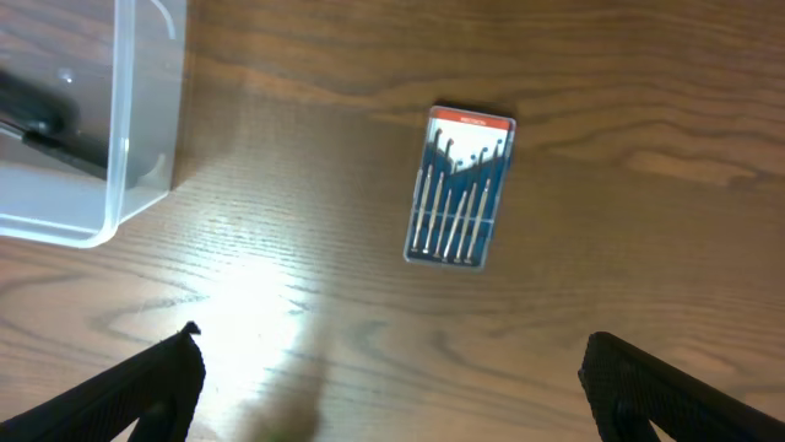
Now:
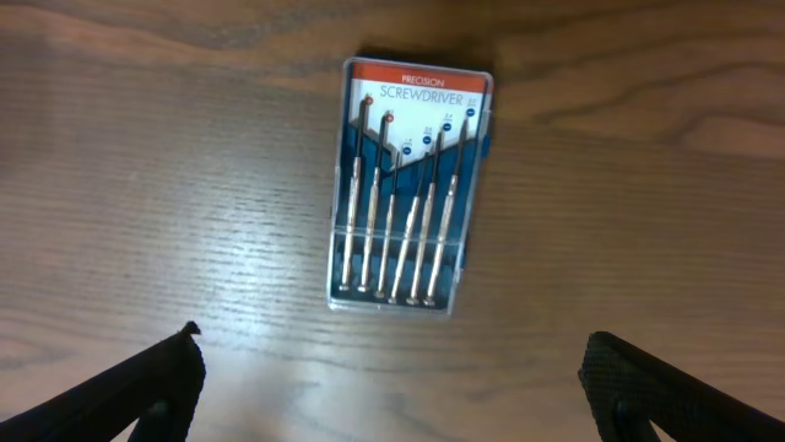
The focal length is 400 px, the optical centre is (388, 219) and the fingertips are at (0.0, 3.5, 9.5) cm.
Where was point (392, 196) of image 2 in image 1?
[450, 190]
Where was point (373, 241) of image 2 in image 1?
[436, 218]
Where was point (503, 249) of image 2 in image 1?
[515, 228]
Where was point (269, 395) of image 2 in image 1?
[348, 332]
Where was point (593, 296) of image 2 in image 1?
[570, 261]
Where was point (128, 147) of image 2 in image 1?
[282, 153]
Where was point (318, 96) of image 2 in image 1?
[408, 127]
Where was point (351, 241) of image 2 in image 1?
[422, 218]
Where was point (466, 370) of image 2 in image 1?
[488, 313]
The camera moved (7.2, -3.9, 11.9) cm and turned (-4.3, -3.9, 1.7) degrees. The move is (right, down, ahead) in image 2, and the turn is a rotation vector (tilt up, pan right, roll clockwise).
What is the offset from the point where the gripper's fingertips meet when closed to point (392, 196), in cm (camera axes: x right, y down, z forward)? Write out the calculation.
In image 1: (450, 190)
Lens distortion: small
Corrected for the turn = (450, 190) rotated by (4.3, 3.9, -1.7) degrees = (478, 157)
Parallax in x = 478 - 392 = 86 px
Pixels from centre = 478 - 388 = 90 px
Depth = (focal length × move right - pixels from centre × move ahead) / parallax = (400 × 7.2 - 90 × 11.9) / 86 = (2880 - 1071) / 86 = 1809 / 86 = 21.0 cm
Right of the camera = (x - centre x) × depth / focal length = (392 - 388) × 21.0 / 400 = 0.2 cm
Down from the camera = (y - centre y) × depth / focal length = (196 - 219) × 21.0 / 400 = -1.2 cm
Offset = (right, down, depth) - fingertips = (0.2, -1.2, 21.0) - (0.0, 3.5, 9.5) = (0.2, -4.7, 11.5) cm
Is that point where the fingertips would close? no
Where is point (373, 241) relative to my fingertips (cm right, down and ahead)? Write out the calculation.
In image 1: (436, 218)
Lens distortion: small
Corrected for the turn = (436, 218) rotated by (4.3, 3.9, -1.7) degrees = (464, 186)
Parallax in x = 464 - 373 = 91 px
Pixels from centre = 464 - 388 = 76 px
Depth = (focal length × move right - pixels from centre × move ahead) / parallax = (400 × 7.2 - 76 × 11.9) / 91 = (2880 - 904.4) / 91 = 1975.6 / 91 = 21.7 cm
Right of the camera = (x - centre x) × depth / focal length = (373 - 388) × 21.7 / 400 = -0.8 cm
Down from the camera = (y - centre y) × depth / focal length = (241 - 219) × 21.7 / 400 = 1.2 cm
Offset = (right, down, depth) - fingertips = (-0.8, 1.2, 21.7) - (0.0, 3.5, 9.5) = (-0.8, -2.3, 12.2) cm
Is that point where the fingertips would close? no
